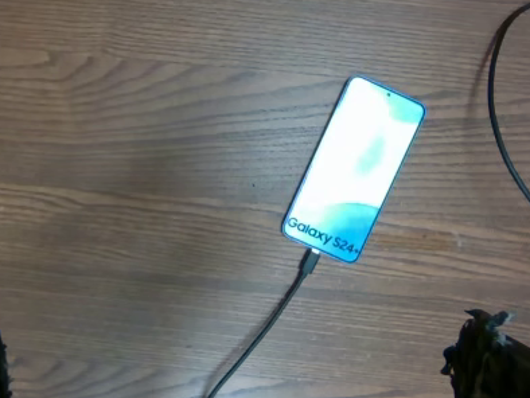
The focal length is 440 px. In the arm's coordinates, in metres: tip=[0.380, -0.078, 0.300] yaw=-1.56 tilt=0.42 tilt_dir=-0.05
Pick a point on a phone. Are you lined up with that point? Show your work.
Phone: pixel (373, 127)
Going straight down, the gripper lands at: (206, 221)
Error right in the image ≈ 0.148 m
Error up in the image ≈ 0.087 m
Image right, in the arm's axes = (cos(yaw), sin(yaw)) = (cos(-1.56), sin(-1.56)) = (0.011, -1.000)
Image up, in the arm's axes = (-sin(yaw), cos(yaw)) = (1.000, 0.011)
Move = error right * image right + error up * image up = 0.148 * (0.011, -1.000) + 0.087 * (1.000, 0.011) = (0.089, -0.147) m
Goal = tip + move = (0.380, -0.078) + (0.089, -0.147) = (0.469, -0.225) m
Distance to move = sqrt(0.089^2 + (-0.147)^2) = 0.172 m
Lined up (within 0.02 m)? 0.172 >= 0.02, so no
